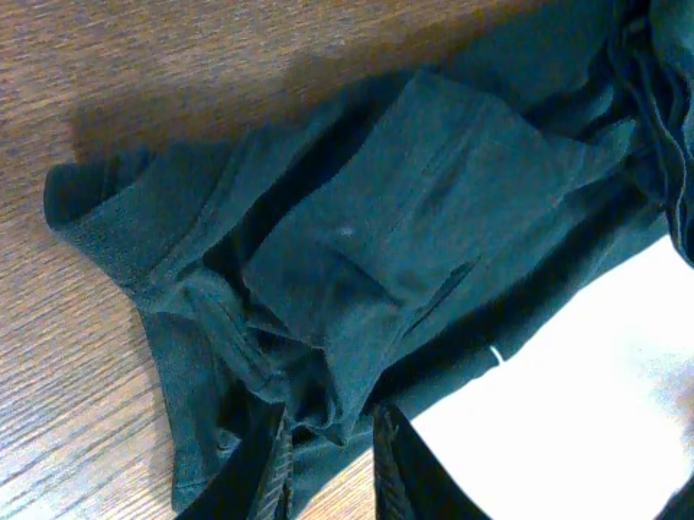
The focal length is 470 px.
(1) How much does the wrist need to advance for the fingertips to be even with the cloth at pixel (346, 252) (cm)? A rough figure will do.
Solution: 6 centimetres
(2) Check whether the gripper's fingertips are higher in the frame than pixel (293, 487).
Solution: yes
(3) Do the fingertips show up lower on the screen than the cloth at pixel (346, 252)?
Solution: yes
